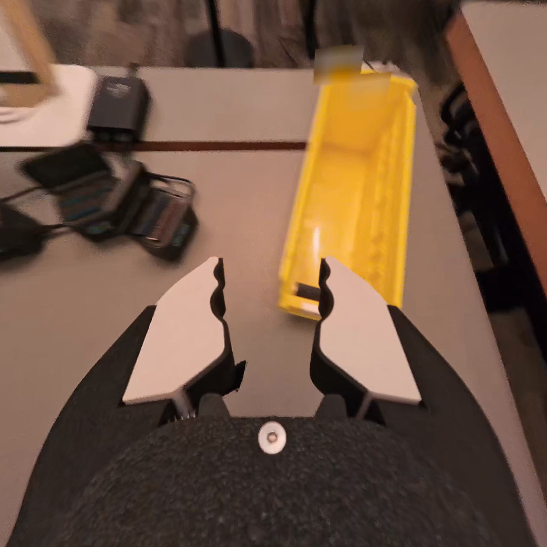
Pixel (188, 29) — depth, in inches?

55.7

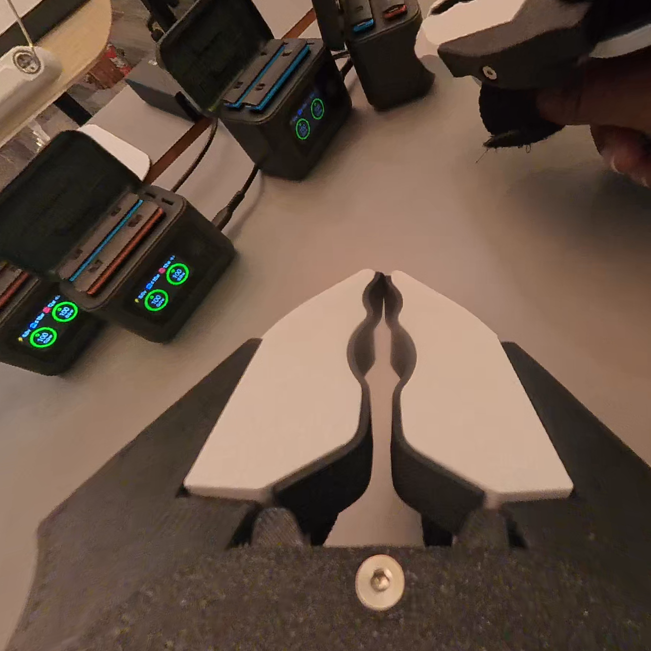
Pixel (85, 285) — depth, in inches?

8.7

